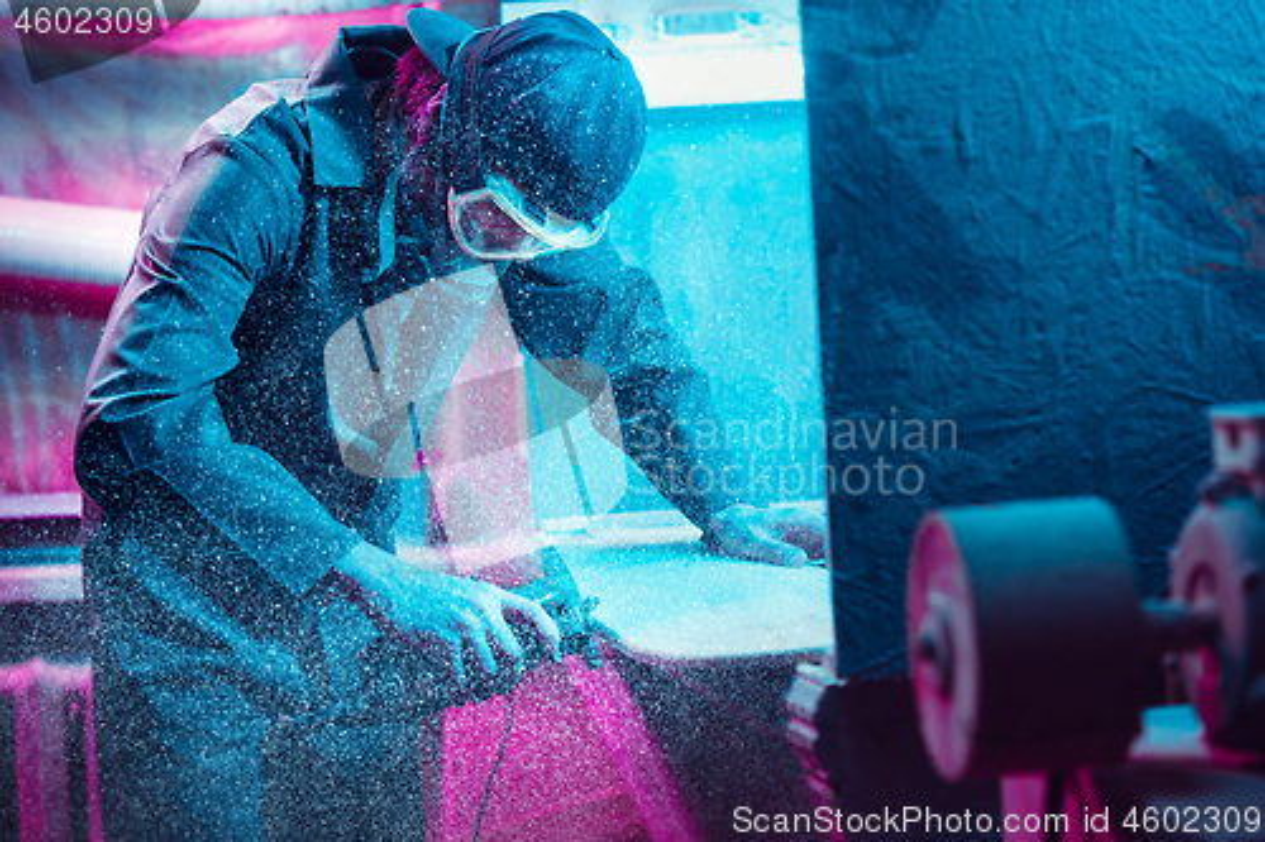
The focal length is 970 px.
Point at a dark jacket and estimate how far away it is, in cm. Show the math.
Position in the image: (259, 378)
Edge pixels: (87, 580), (608, 246)
Size in the image = √((608 − 87)² + (580 − 246)²) = 619 px
Physical size ≈ 62.0 cm
Depth = focal length × physical size ÷ size in the image = 970 × 62.0 ÷ 619 = 97.2 cm
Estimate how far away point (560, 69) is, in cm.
93.0
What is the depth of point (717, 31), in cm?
123.5
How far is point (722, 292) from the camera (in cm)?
133.8
